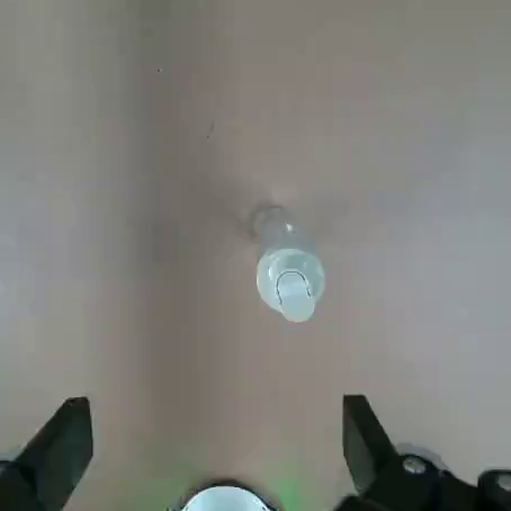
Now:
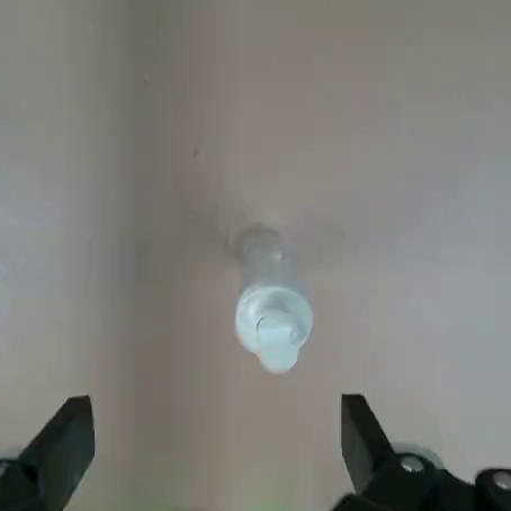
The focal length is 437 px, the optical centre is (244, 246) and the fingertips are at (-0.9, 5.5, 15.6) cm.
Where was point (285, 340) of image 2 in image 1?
[303, 293]
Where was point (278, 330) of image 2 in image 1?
[296, 285]
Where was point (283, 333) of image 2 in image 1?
[300, 287]
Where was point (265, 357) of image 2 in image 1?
[284, 309]
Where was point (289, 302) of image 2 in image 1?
[304, 262]
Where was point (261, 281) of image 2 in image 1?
[278, 245]
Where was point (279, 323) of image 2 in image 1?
[297, 279]
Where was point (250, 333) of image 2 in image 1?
[270, 290]
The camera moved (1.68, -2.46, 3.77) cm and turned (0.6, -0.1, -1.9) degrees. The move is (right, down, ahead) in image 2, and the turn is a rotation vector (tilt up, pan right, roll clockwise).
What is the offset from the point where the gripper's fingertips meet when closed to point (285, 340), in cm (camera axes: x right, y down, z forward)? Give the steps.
Same point in image 1: (303, 293)
Lens distortion: small
With the camera's turn undone = (303, 293) rotated by (-0.6, 0.1, 1.9) degrees = (302, 300)
Parallax in y = 300 - 340 = -40 px
Pixels from centre = 300 - 246 = 54 px
Depth = (focal length · move down - pixels from centre · move ahead) / parallax = (437 · (-2.46) - 54 · 3.77) / (-40) = (-1075.02 - 203.58) / (-40) = -1278.6 / (-40) = 32.0 cm
Right of the camera = (x - centre x) · depth / focal length = (285 - 244) · 32.0 / 437 = 3.0 cm
Down from the camera = (y - centre y) · depth / focal length = (340 - 246) · 32.0 / 437 = 6.9 cm
Offset = (right, down, depth) - fingertips = (3.0, 6.9, 32.0) - (-0.9, 5.5, 15.6) = (3.9, 1.4, 16.4) cm
Between the fingers? no
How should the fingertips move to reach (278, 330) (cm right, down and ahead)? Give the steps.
Same point in image 1: (296, 285)
Lens distortion: small
With the camera's turn undone = (296, 285) rotated by (-0.6, 0.1, 1.9) degrees = (295, 291)
Parallax in y = 291 - 330 = -39 px
Pixels from centre = 291 - 246 = 45 px
Depth = (focal length · move down - pixels from centre · move ahead) / parallax = (437 · (-2.46) - 45 · 3.77) / (-39) = (-1075.02 - 169.65) / (-39) = -1244.67 / (-39) = 31.9 cm
Right of the camera = (x - centre x) · depth / focal length = (278 - 244) · 31.9 / 437 = 2.5 cm
Down from the camera = (y - centre y) · depth / focal length = (330 - 246) · 31.9 / 437 = 6.1 cm
Offset = (right, down, depth) - fingertips = (2.5, 6.1, 31.9) - (-0.9, 5.5, 15.6) = (3.4, 0.6, 16.3) cm
Between the fingers? no
